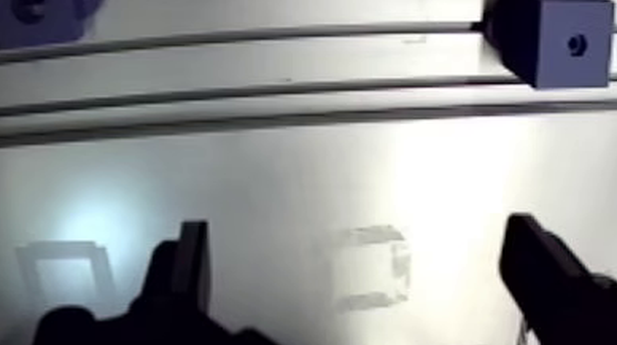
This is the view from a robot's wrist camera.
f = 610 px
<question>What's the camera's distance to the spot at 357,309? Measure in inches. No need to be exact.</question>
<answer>25 in</answer>
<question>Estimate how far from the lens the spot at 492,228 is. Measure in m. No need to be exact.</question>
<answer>0.60 m</answer>
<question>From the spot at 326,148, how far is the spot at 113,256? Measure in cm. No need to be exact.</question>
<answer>23 cm</answer>
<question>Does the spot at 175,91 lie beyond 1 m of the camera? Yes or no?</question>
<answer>no</answer>
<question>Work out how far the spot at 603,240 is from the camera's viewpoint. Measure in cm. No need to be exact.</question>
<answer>62 cm</answer>
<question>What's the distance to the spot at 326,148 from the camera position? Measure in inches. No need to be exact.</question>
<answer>21 in</answer>
